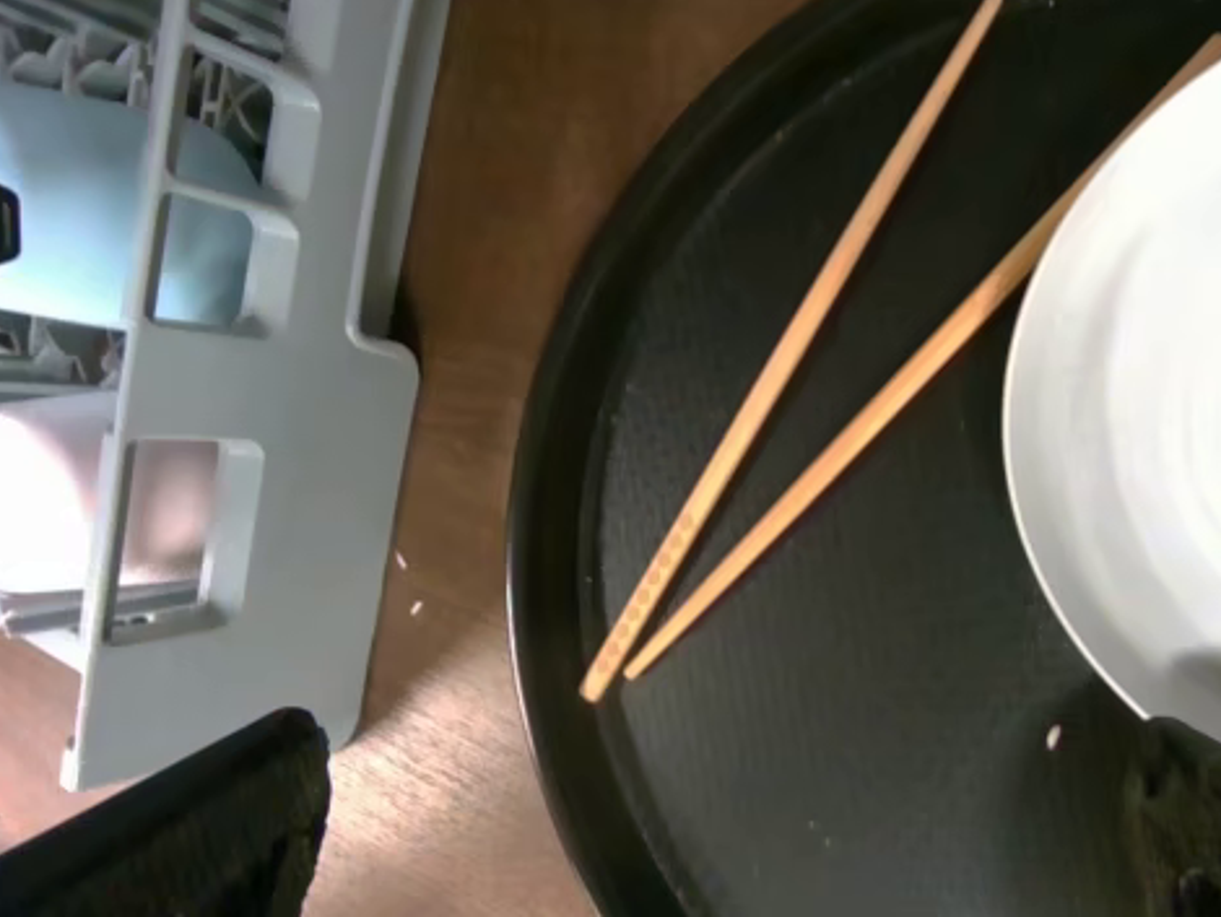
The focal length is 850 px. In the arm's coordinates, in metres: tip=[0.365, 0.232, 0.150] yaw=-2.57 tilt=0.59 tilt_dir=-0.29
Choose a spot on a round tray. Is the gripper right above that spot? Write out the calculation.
Round tray: pixel (819, 772)
Going straight down, the gripper lands at: (947, 579)
Gap right in the picture ≈ -0.038 m
Gap up in the picture ≈ -0.060 m
Picture right, in the arm's axes = (cos(yaw), sin(yaw)) = (cos(-2.57), sin(-2.57)) = (-0.841, -0.541)
Picture up, in the arm's axes = (-sin(yaw), cos(yaw)) = (0.541, -0.841)
Move = gap right × picture right + gap up × picture up = -0.038 × (-0.841, -0.541) + (-0.060) × (0.541, -0.841) = (-0.001, 0.071) m
New position = tip + move = (0.365, 0.232) + (-0.001, 0.071) = (0.364, 0.303) m
Distance to move = √((-0.001)² + 0.071²) = 0.071 m
Lined up (within 0.02 m)? 0.071 ≥ 0.02, so no
